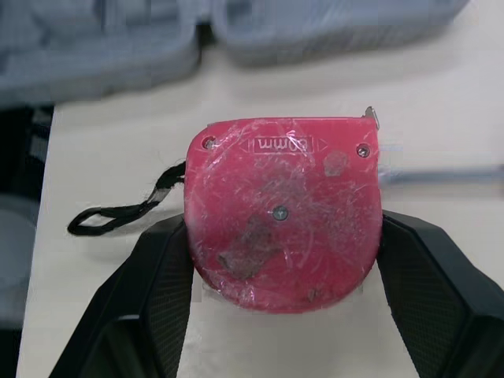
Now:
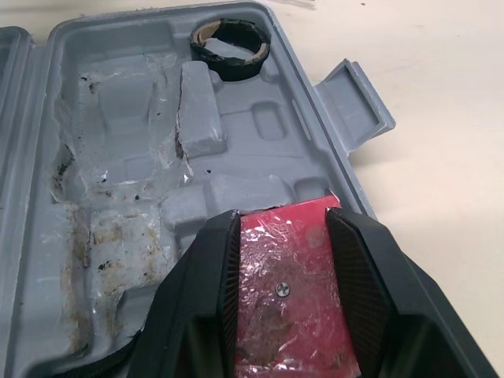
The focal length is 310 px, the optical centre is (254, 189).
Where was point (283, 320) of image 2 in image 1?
moved
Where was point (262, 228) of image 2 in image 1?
moved
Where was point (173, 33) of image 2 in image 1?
out of view
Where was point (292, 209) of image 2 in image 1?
moved
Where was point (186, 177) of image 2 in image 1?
out of view
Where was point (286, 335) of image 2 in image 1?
moved
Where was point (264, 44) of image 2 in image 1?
out of view
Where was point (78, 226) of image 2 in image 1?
out of view
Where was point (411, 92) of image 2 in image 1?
out of view
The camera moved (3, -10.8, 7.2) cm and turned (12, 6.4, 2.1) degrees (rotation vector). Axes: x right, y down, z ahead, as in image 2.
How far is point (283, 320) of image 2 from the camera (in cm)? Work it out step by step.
In image 1: it moved, so can't triangulate
Estimated depth ≈ 8.4 cm
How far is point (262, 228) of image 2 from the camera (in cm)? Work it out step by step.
In image 1: it moved, so can't triangulate
Estimated depth ≈ 10.0 cm
